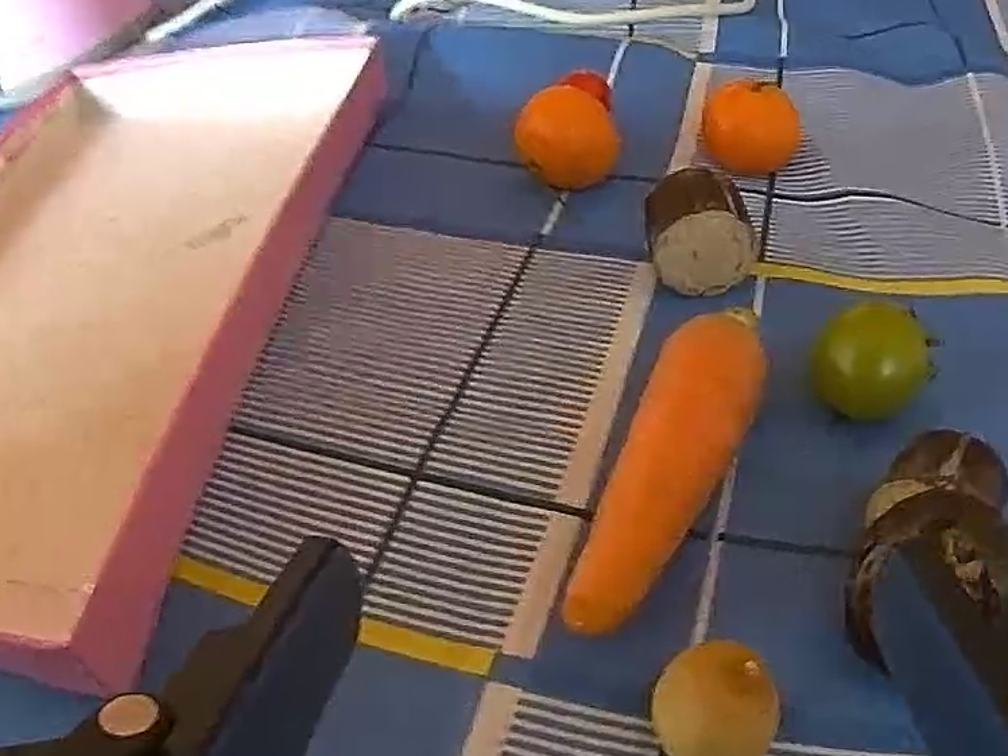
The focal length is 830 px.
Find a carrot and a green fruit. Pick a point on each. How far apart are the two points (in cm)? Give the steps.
Carrot: at (702, 384), depth: about 20.1 cm
Green fruit: at (875, 353), depth: about 20.8 cm
Gap across the image: about 4.7 cm
Depth gap = 20.8 - 20.1 = 0.7 cm
Straight-line distance = sqrt(gap across the image^2 + depth gap^2) = sqrt(4.7^2 + 0.7^2) = 4.8 cm
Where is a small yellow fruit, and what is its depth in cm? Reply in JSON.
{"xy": [717, 706], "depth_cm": 14.3}
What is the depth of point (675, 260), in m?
0.252
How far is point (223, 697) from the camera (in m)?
0.071
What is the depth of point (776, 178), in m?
0.311
